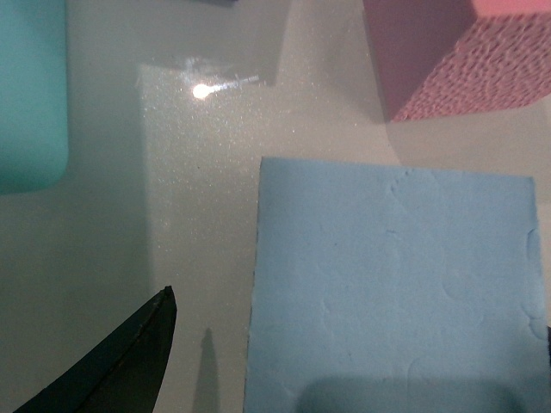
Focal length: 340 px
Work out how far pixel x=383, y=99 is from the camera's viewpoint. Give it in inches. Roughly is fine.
6 inches
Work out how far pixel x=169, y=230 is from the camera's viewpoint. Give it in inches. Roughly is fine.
5 inches
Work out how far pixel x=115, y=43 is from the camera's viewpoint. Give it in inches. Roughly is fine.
6 inches
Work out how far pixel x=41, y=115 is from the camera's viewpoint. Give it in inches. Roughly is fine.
4 inches
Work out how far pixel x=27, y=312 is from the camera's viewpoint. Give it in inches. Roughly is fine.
5 inches
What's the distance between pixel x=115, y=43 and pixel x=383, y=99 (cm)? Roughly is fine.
12 centimetres
